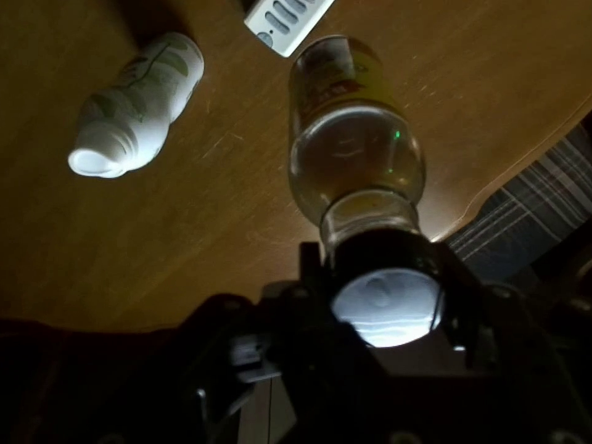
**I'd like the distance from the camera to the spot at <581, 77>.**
Approximately 16.6 inches.

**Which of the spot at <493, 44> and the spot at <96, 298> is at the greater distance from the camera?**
The spot at <96, 298>.

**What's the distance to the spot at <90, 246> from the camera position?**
Approximately 21.3 inches.

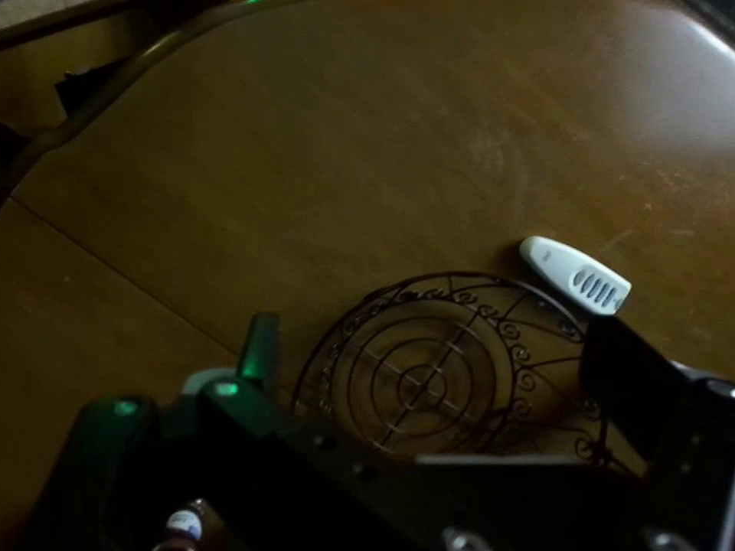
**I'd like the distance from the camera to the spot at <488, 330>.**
Approximately 24.3 inches.

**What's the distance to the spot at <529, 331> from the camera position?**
Approximately 24.4 inches.

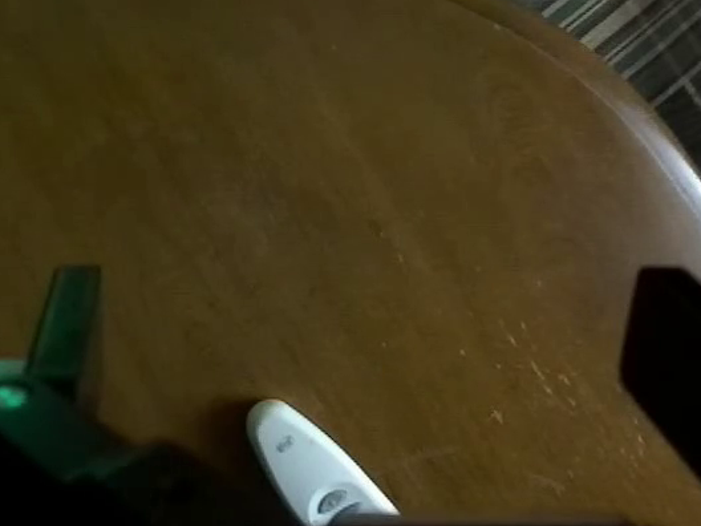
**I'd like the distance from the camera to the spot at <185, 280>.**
Approximately 22.1 inches.

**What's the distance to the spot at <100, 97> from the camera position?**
Approximately 20.8 inches.

